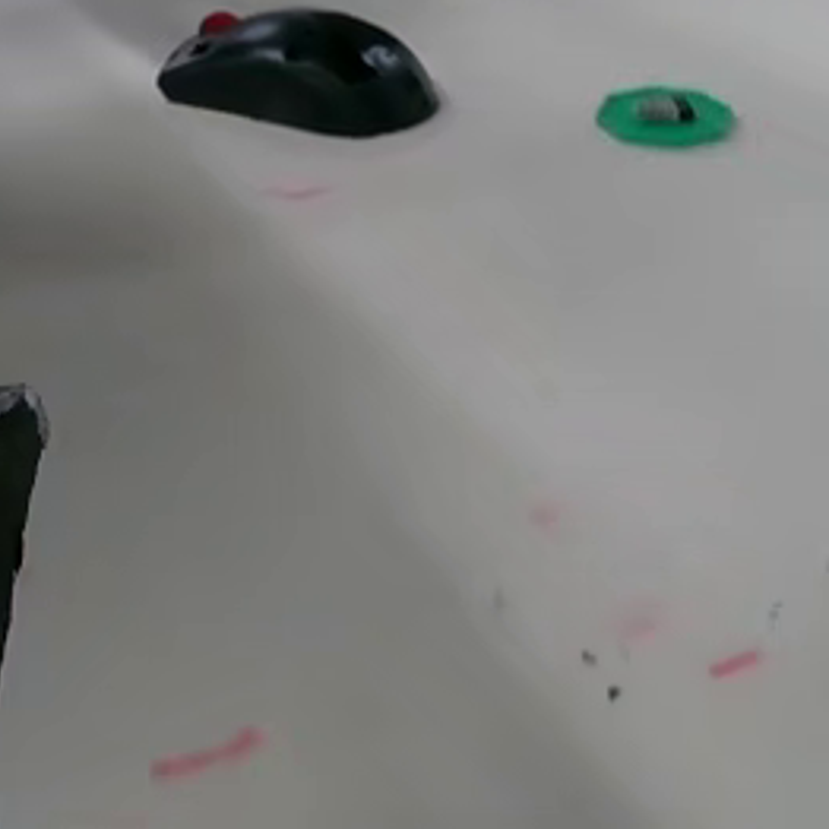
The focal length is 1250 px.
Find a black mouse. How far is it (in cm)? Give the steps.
Position in the image: (321, 71)
Edge pixels: (171, 54), (432, 86)
Apparent span = √((432 - 171)² + (86 - 54)²) = 263 px
True span ≈ 9.8 cm
Depth = focal length × true span / apparent span = 1250 × 9.8 / 263 = 46.6 cm
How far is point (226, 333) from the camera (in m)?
0.335
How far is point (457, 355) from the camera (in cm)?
32.0
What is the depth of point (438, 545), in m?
0.258
